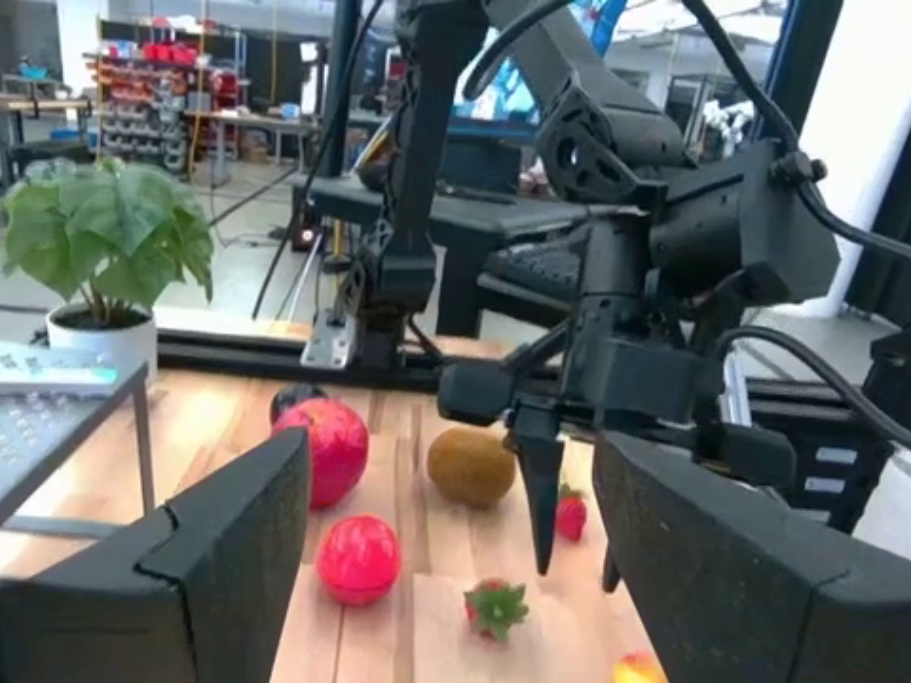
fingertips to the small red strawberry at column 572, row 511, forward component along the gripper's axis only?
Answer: approximately 30.5 cm
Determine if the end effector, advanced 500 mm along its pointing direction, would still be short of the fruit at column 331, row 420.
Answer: no
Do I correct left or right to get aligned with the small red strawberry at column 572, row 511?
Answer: right
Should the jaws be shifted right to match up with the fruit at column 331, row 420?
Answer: no
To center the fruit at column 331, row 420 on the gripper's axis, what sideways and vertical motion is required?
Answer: 6.3 cm left, 15.9 cm down
